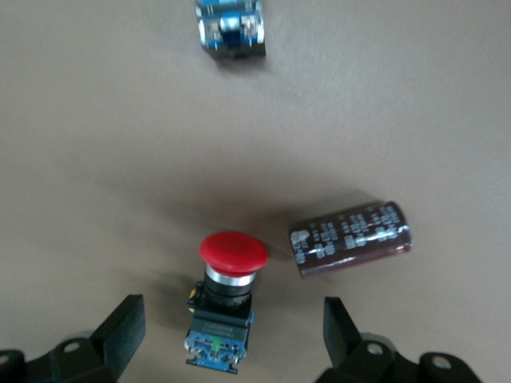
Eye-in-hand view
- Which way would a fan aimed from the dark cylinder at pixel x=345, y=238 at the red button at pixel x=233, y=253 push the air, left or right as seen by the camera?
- Left
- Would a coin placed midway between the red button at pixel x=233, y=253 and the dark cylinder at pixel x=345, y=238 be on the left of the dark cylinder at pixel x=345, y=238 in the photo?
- Yes
